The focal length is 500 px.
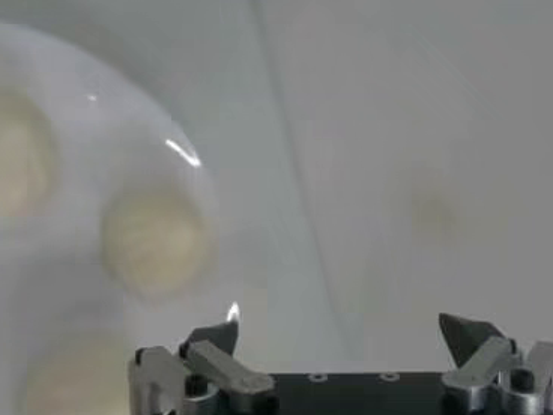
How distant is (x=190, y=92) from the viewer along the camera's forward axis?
0.507 metres

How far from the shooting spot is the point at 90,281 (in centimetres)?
35.7

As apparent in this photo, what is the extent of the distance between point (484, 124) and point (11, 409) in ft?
1.438

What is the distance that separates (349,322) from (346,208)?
0.133 metres

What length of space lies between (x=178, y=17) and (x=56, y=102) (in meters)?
0.210

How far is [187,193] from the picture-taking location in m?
0.432

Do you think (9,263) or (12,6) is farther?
(12,6)

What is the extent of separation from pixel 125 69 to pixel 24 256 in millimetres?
197

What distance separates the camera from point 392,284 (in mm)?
532

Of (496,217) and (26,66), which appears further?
(496,217)

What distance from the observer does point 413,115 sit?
0.503 m

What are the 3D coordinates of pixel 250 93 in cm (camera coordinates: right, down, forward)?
(-2.9, -13.4, 59.1)

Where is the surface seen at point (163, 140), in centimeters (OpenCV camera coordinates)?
(-9.3, -5.6, 42.3)

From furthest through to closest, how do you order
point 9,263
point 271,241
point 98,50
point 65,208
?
point 271,241 → point 98,50 → point 65,208 → point 9,263

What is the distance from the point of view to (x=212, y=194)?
1.592 ft

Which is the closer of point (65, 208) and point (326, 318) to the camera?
point (65, 208)

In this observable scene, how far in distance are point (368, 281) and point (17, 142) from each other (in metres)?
0.366

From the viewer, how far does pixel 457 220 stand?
48.6cm

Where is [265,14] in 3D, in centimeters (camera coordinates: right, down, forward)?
(-1.2, -22.9, 59.4)

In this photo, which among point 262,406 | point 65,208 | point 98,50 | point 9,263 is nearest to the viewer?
point 262,406

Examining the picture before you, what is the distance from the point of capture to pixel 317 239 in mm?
580

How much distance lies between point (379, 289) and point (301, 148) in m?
0.186

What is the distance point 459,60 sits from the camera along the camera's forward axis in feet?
1.551
